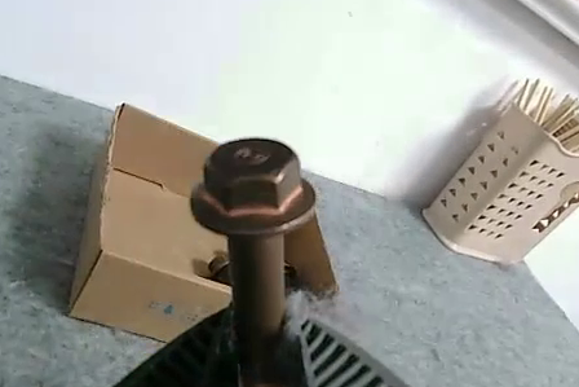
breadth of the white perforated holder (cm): 15
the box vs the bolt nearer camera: bolt
